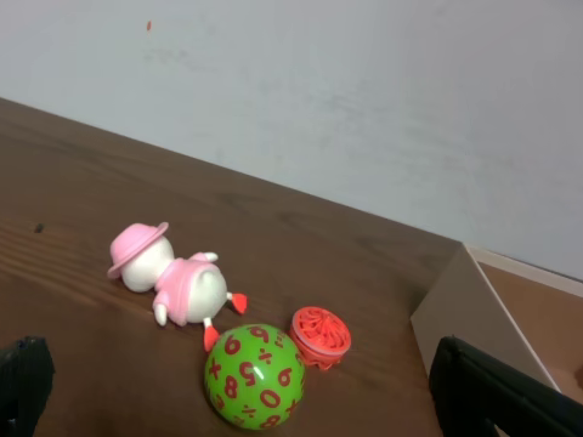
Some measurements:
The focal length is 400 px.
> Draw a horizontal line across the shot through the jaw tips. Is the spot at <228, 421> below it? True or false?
True.
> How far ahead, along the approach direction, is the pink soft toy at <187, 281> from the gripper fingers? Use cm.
About 18.8 cm.
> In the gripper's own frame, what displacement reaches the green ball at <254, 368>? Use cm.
The hand-frame displacement from the fingertips to the green ball at <254, 368> is 1.2 cm to the right, 11.2 cm down and 10.2 cm forward.
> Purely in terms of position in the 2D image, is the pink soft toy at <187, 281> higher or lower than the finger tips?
The pink soft toy at <187, 281> is higher in the 2D image.
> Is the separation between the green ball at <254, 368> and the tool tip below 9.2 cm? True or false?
False
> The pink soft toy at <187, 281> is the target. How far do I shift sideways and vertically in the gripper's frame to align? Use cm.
Move the gripper 3.7 cm to the left and 10.9 cm down.
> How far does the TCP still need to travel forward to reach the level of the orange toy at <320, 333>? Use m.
The orange toy at <320, 333>: 0.182 m.
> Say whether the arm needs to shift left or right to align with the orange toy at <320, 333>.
Looks like right.
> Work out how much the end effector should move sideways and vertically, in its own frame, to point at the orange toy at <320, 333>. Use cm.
Aligning the claw with the orange toy at <320, 333> in the gripper's own frame takes 7.1 cm to the right and 15.7 cm down.
